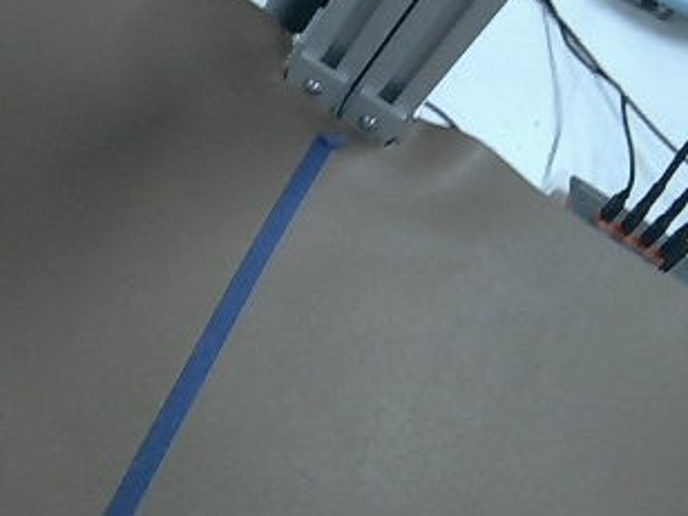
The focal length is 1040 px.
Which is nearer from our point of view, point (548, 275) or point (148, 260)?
point (148, 260)

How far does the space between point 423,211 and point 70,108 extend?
17.4cm

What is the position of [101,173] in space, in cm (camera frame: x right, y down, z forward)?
(-10.6, -3.7, 44.9)

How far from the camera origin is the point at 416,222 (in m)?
0.505

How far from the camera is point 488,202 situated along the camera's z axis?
0.525 metres

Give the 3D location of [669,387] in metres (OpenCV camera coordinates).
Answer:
(0.162, 0.064, 0.524)

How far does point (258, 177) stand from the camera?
1.572 feet

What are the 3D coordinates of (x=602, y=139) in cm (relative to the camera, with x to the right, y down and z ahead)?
(18.2, -8.4, 73.4)

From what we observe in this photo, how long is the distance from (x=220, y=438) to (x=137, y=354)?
4.8 cm

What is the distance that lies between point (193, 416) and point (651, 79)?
0.505 m

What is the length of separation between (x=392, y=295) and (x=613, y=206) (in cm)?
23.2

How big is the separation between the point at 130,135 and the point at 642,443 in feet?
0.923

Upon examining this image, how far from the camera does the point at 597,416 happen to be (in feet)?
1.640

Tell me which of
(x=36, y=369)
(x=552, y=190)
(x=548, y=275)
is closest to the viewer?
(x=36, y=369)

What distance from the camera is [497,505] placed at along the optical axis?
0.459 metres

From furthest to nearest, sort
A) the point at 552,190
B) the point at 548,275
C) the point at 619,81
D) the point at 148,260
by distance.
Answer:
the point at 619,81
the point at 552,190
the point at 548,275
the point at 148,260

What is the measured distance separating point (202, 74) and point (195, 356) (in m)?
0.141

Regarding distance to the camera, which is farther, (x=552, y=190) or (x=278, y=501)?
(x=552, y=190)

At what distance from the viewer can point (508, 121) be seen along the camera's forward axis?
0.706m

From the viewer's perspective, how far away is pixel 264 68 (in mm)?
504

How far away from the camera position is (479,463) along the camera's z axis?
18.26 inches

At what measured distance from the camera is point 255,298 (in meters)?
0.454
